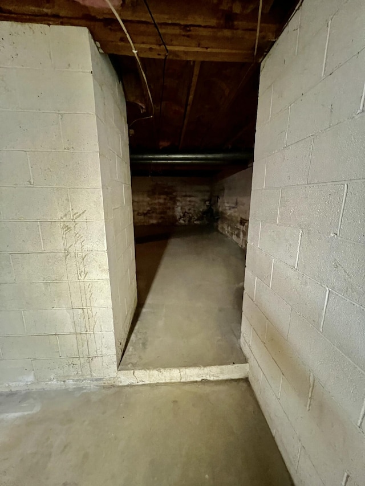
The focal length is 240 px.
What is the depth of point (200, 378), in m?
1.504
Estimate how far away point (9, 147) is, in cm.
115.2
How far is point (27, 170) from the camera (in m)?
1.177
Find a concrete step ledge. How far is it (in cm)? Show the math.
Position in the image: (182, 374)
Opposite edges: (116, 378), (247, 371)
Span in the image = sqrt((247 - 116)^2 + (378 - 371)^2) = 131 px
True span: about 81.9 cm
Distance = focal length * true span / span in the image = 240 * 81.9 / 131 = 150.0 cm
